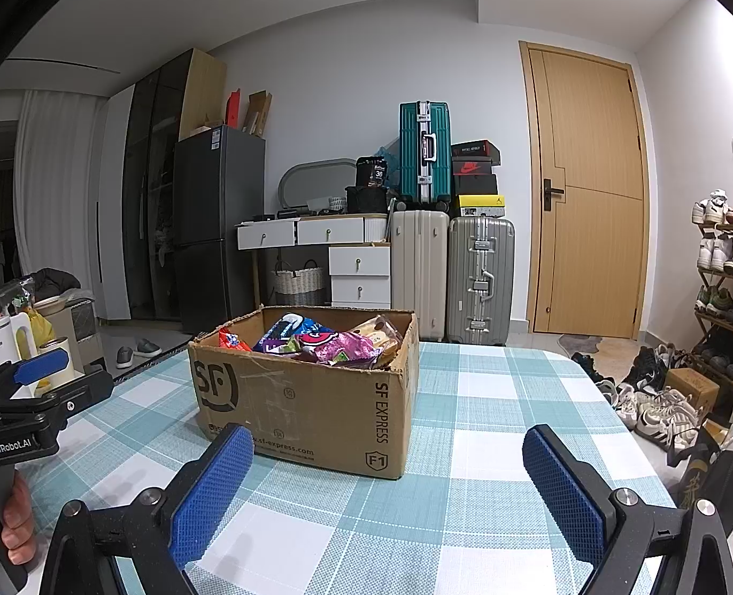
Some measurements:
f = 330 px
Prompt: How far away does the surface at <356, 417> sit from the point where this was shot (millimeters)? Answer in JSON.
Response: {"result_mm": 251}

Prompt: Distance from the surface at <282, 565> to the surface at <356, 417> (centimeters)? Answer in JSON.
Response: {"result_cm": 13.4}

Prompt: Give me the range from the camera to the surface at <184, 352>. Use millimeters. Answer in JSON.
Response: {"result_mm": 593}

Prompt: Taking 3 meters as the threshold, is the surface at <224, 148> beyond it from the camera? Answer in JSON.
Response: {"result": false}

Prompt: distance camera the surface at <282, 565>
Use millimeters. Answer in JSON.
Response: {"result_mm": 169}

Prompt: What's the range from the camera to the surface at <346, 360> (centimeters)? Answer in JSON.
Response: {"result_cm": 26.2}

